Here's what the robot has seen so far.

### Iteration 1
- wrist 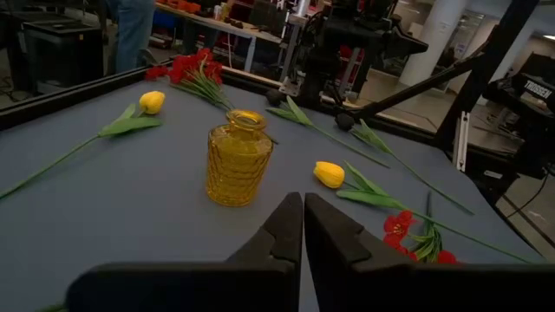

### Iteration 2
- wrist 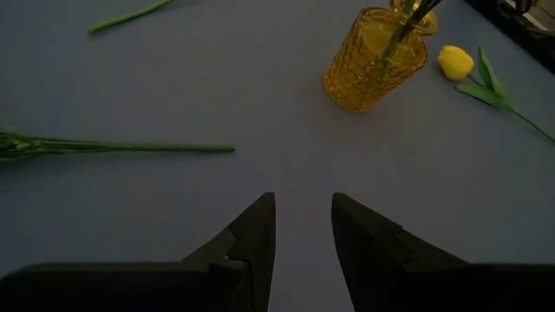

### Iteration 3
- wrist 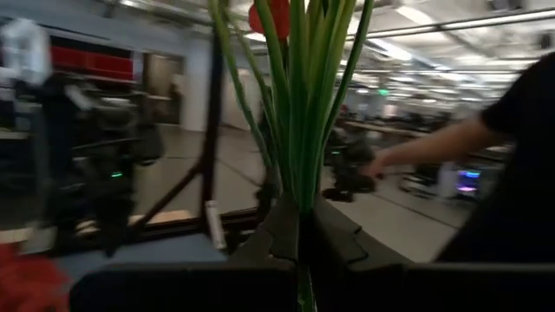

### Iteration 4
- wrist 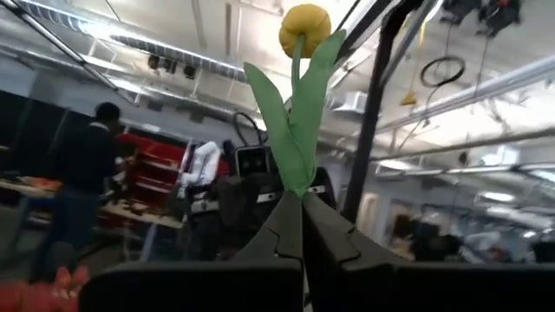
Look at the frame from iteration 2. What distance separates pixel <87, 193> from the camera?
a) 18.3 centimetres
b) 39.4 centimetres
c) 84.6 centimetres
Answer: a)
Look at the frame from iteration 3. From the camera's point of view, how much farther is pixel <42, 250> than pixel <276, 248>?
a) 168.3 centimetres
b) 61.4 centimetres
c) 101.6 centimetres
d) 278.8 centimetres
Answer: b)
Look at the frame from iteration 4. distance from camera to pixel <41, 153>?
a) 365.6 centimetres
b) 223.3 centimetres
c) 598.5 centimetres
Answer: a)
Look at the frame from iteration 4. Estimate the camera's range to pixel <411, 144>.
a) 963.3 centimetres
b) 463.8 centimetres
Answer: b)
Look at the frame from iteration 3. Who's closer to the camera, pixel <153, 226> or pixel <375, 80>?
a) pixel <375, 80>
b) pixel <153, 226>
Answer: b)
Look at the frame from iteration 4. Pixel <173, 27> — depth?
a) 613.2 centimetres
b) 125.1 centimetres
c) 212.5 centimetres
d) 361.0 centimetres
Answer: d)
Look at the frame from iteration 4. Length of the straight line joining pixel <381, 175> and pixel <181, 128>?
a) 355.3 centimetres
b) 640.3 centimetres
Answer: a)
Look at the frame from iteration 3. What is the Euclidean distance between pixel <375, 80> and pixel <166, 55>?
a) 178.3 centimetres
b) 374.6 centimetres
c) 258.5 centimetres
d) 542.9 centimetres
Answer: b)
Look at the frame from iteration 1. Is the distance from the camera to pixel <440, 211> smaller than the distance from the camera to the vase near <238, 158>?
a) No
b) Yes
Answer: a)
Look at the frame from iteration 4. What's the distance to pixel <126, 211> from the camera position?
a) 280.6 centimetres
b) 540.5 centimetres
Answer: a)
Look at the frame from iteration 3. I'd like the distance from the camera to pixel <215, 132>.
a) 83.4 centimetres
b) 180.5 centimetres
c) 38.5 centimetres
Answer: a)
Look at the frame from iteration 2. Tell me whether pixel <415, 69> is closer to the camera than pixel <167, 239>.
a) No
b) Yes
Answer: a)
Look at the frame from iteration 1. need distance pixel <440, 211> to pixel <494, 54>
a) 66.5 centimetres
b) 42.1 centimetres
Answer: b)
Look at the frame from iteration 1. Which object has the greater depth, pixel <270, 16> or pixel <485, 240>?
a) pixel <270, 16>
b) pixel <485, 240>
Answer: a)
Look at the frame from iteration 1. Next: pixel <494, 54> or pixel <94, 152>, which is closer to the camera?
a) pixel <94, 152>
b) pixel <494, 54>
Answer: a)
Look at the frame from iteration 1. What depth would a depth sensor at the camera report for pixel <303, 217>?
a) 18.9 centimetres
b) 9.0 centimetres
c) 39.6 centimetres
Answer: b)
